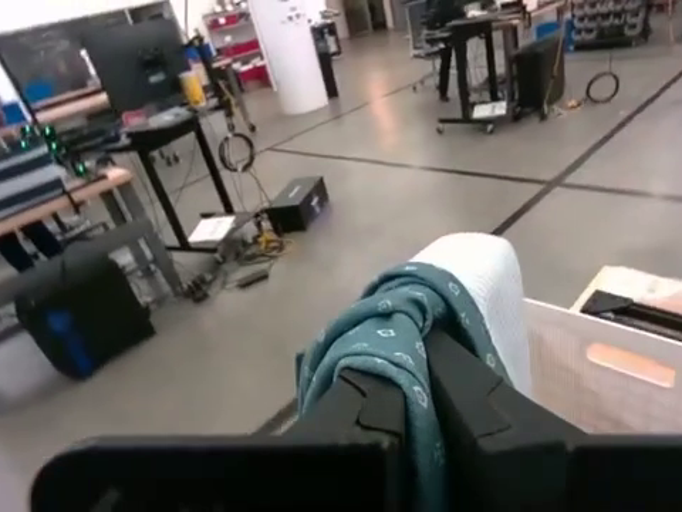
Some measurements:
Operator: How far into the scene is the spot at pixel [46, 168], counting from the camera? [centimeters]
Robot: About 224.7 centimeters.
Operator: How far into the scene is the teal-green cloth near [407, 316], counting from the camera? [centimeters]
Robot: About 9.6 centimeters.
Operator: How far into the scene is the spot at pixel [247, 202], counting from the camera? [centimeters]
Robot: About 370.1 centimeters.
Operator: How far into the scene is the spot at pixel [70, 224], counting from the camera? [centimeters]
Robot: About 261.0 centimeters.
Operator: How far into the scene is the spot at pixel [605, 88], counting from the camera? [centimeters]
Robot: About 446.8 centimeters.
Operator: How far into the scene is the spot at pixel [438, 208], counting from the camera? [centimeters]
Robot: About 317.5 centimeters.
